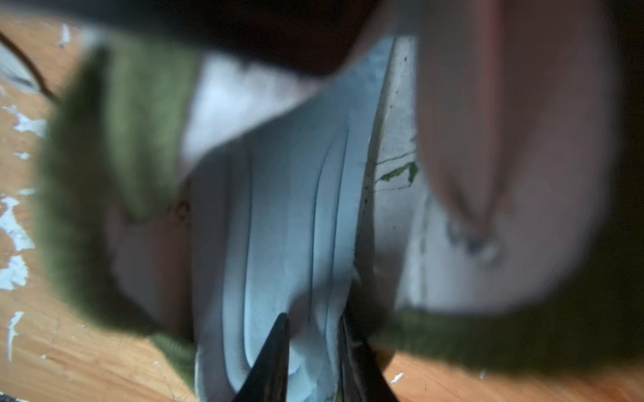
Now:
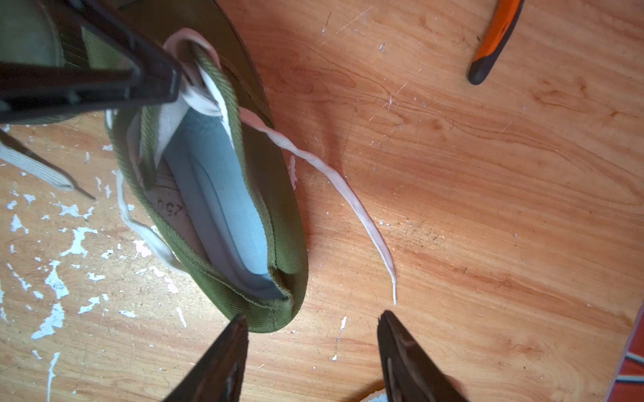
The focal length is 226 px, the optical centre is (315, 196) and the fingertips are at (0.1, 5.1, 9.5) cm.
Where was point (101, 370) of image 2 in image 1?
[79, 344]
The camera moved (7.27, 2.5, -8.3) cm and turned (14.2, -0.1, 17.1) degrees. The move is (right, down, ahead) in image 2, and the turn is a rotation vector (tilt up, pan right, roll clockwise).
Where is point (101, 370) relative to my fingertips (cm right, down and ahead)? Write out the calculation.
Match in image 1: (79, 344)
Lens distortion: small
Without the rotation = (79, 344) rotated by (-14.2, 0.1, -17.1) degrees = (91, 532)
Parallax in y = 532 - 370 = 162 px
Pixels from centre = 532 - 196 = 336 px
Depth = (focal length × move down - pixels from centre × move ahead) / parallax = (226 × 2.5 - 336 × (-8.3)) / 162 = (565 - (-2788.8)) / 162 = 3353.8 / 162 = 20.7 cm
Right of the camera ≈ -19.6 cm
Down from the camera ≈ 15.0 cm
From the fingertips = (right, down, depth) - fingertips = (-19.6, 15.0, 20.7) - (0.1, 5.1, 9.5) = (-19.7, 9.9, 11.2) cm
Between the fingers? no
